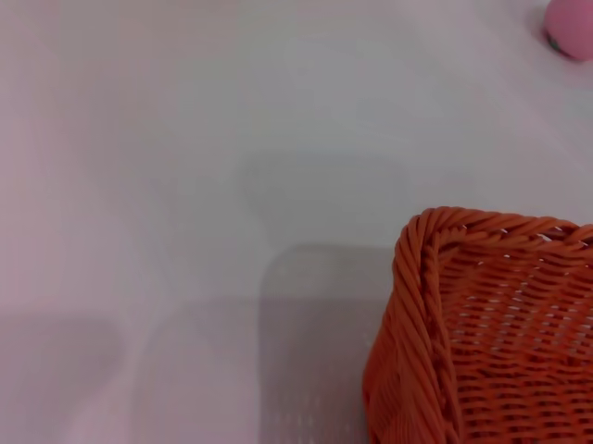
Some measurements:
> Camera-to-basket at (481,325) range, in millimeters?
254
> Distance of point (488,381) from the lens, in millimeters?
254
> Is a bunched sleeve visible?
no
